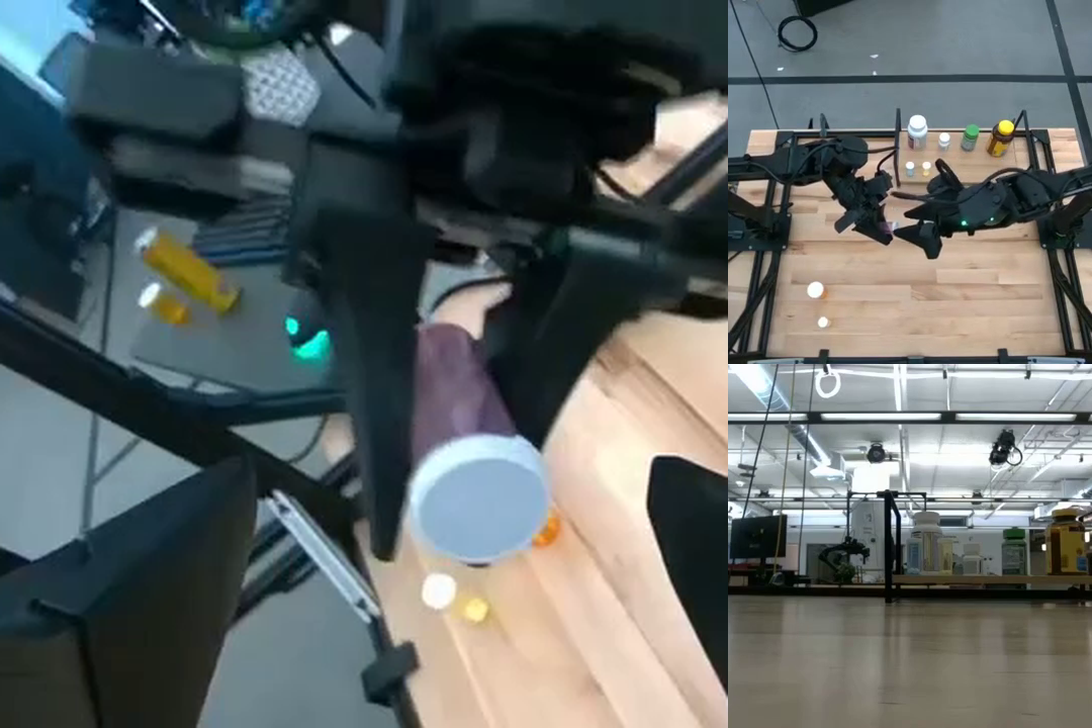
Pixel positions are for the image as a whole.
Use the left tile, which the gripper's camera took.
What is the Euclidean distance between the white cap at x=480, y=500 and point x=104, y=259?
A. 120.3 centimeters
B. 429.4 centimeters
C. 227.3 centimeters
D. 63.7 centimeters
B. 429.4 centimeters
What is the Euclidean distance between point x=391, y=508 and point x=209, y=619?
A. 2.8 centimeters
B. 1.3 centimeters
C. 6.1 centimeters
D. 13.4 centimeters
C. 6.1 centimeters
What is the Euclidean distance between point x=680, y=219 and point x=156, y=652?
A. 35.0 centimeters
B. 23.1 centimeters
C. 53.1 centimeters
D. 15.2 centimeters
D. 15.2 centimeters
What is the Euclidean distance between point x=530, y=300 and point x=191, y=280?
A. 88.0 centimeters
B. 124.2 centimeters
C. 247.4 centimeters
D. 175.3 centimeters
A. 88.0 centimeters
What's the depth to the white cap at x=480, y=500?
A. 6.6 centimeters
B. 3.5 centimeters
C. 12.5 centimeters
C. 12.5 centimeters
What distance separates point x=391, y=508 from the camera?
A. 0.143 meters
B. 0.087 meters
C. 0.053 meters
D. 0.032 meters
A. 0.143 meters
